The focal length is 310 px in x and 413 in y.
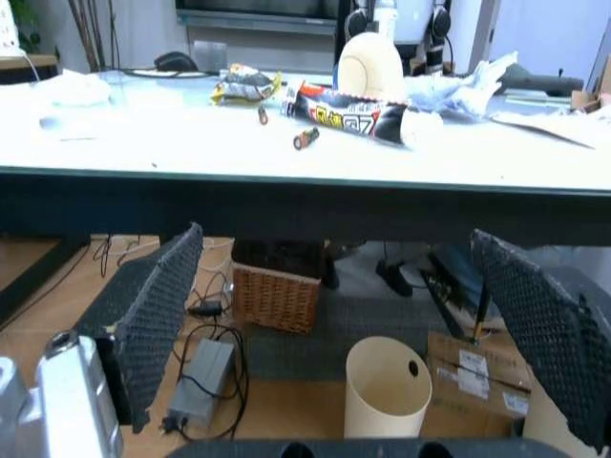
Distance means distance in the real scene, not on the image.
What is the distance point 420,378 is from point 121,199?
2.813 feet

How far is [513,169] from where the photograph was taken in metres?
0.287

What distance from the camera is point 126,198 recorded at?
242 millimetres

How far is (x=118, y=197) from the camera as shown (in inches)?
9.52

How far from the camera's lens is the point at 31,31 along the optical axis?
218.9cm

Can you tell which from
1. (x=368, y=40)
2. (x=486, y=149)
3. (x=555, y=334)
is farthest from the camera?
(x=368, y=40)

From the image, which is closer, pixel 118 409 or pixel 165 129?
pixel 118 409

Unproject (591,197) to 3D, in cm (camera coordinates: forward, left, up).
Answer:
(25.6, -24.2, 2.2)

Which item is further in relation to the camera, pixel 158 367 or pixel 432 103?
pixel 432 103

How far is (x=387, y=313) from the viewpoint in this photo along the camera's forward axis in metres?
1.277

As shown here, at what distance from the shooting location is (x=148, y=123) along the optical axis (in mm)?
351

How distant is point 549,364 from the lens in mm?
87

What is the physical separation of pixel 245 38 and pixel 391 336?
207.6cm

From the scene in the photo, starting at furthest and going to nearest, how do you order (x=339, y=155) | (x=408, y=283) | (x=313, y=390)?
1. (x=408, y=283)
2. (x=313, y=390)
3. (x=339, y=155)

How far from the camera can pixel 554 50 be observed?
1.327m

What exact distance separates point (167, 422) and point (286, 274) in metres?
0.517

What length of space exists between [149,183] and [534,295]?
0.792 ft

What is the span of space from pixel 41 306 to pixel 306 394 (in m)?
1.216

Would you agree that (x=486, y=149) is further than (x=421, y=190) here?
Yes

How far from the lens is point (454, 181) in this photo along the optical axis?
0.251 m

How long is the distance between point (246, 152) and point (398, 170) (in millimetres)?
136

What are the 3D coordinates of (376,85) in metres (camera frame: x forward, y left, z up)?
(0.434, -0.104, 0.154)

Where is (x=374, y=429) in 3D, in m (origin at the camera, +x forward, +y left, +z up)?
(0.766, -0.179, -0.371)
